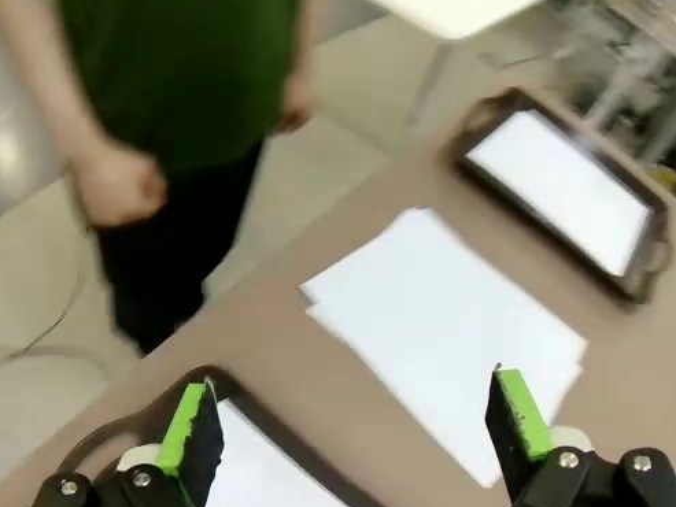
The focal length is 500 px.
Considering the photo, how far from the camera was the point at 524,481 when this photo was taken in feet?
0.326

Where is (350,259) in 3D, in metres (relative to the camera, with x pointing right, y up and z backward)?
(0.014, -0.007, -0.574)

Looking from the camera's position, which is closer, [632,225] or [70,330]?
[632,225]

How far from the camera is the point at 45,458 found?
36.7cm

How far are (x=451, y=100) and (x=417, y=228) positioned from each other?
1.715 metres

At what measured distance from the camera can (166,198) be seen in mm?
661

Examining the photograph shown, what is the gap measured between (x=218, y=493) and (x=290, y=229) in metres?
1.279

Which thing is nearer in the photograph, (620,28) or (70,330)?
(70,330)

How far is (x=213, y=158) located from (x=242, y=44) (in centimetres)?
16.6

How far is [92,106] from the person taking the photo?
0.508 metres

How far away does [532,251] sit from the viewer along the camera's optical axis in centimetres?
65.2

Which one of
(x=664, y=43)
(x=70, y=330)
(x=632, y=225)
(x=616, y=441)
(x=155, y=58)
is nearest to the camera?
(x=155, y=58)

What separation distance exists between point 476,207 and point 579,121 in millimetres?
370

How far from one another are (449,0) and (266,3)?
0.705 metres

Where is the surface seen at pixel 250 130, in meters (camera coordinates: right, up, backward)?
(-0.116, 0.163, -0.638)

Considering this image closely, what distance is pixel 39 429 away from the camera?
1.117m

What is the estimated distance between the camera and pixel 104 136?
0.538 metres

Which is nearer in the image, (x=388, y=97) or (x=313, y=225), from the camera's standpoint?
(x=313, y=225)

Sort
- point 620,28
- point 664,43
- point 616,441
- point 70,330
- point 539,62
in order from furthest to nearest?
point 620,28, point 539,62, point 664,43, point 70,330, point 616,441

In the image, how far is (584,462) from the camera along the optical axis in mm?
90

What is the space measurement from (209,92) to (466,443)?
1.585 ft

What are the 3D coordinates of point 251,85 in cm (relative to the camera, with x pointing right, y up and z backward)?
(-10.6, 20.6, -57.9)

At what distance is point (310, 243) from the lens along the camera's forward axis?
0.574 metres
